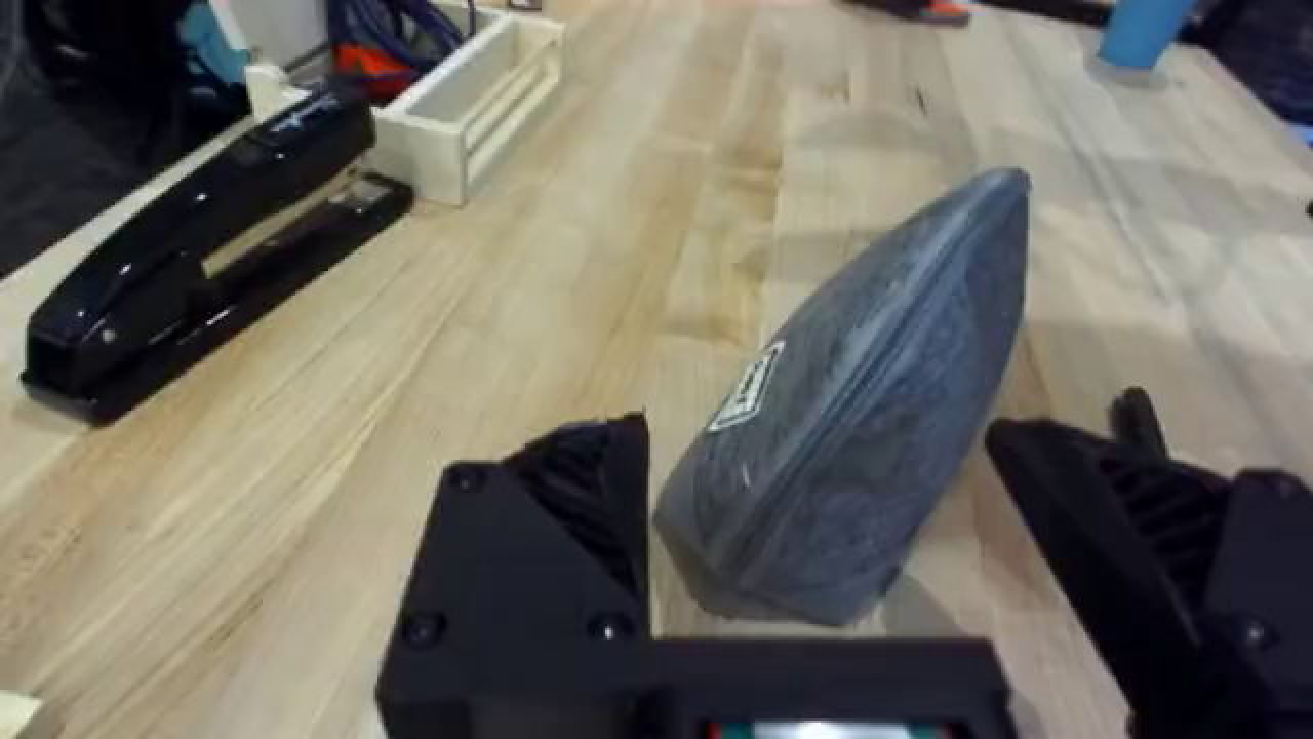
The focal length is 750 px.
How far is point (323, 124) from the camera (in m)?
0.325
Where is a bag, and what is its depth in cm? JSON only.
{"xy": [852, 473], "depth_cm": 20.5}
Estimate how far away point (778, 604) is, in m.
0.220
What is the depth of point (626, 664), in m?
0.119
